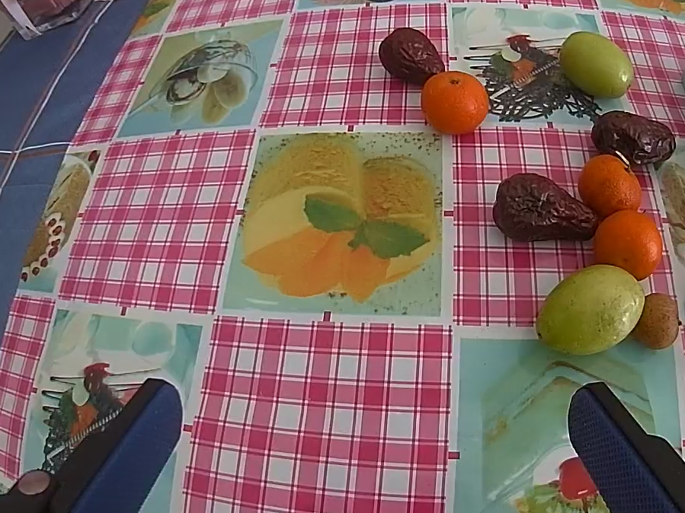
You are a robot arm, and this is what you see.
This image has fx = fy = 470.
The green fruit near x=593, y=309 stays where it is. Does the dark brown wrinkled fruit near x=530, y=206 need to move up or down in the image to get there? Down.
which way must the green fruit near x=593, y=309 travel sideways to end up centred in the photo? Left.
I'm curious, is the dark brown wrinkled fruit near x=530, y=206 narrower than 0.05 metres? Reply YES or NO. YES.
